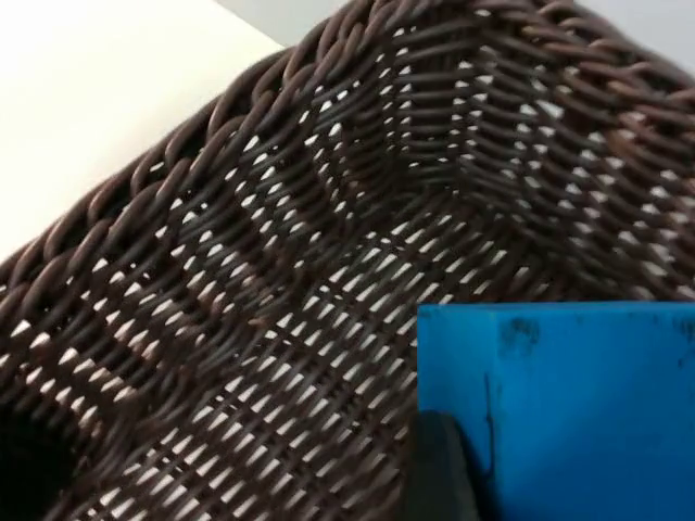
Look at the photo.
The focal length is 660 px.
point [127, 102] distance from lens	503 millimetres
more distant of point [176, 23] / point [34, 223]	point [176, 23]
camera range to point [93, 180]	473 millimetres
